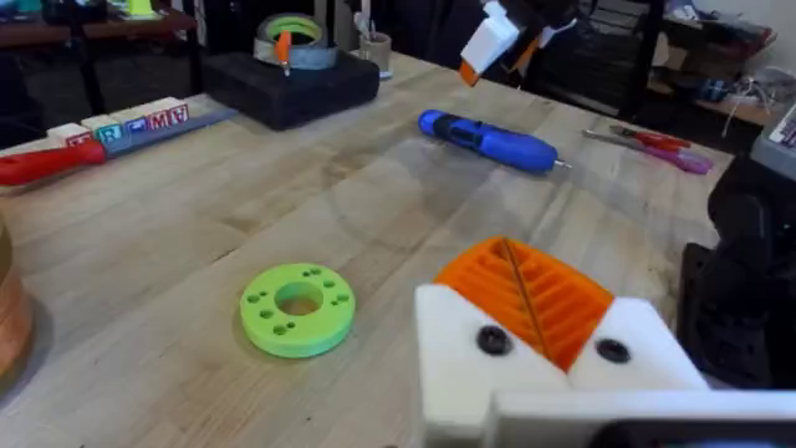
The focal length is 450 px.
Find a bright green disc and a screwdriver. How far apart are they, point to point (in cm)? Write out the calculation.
Bright green disc: pixel (296, 300), depth ≈ 37.5 cm
Screwdriver: pixel (518, 149), depth ≈ 61.3 cm
Difference across the image ≈ 29.9 cm
Depth difference = 61.3 − 37.5 = 23.8 cm
Total distance = √(difference across the image² + depth difference²) = √(29.9² + 23.8²) = 38.2 cm
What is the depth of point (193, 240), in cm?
42.5
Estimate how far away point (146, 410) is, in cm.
28.9
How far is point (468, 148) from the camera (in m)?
0.673
